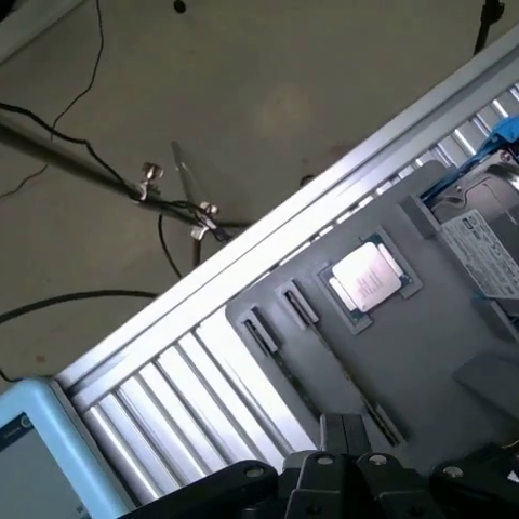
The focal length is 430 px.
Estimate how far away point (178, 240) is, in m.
1.19
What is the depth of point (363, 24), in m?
1.23
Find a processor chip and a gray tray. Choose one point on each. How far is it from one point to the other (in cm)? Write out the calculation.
Processor chip: pixel (364, 275), depth ≈ 31.6 cm
Gray tray: pixel (438, 356), depth ≈ 32.4 cm
Offset across the image ≈ 8.5 cm
Depth offset = 32.4 − 31.6 = 0.8 cm
Straight-line distance = √(offset across the image² + depth offset²) = √(8.5² + 0.8²) = 8.5 cm
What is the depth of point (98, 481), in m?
0.30
